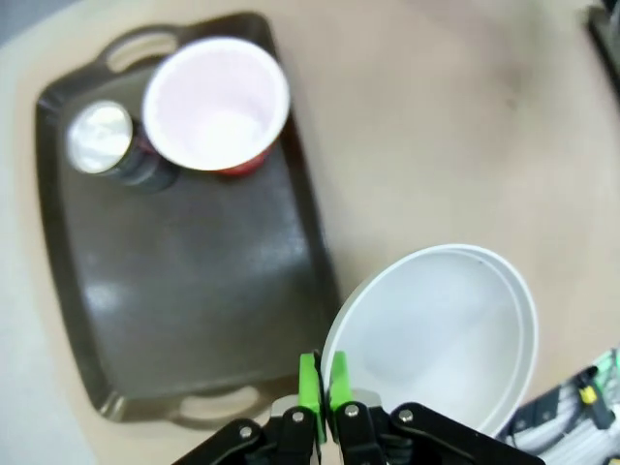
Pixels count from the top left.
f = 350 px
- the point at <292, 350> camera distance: 0.342 meters.
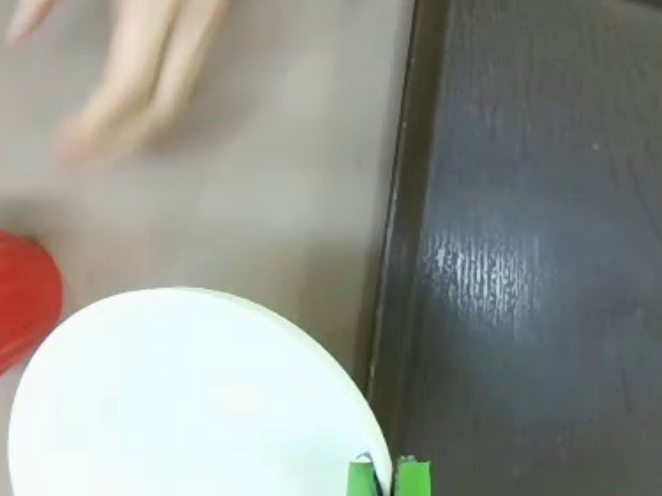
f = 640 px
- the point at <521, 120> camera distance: 0.317 meters.
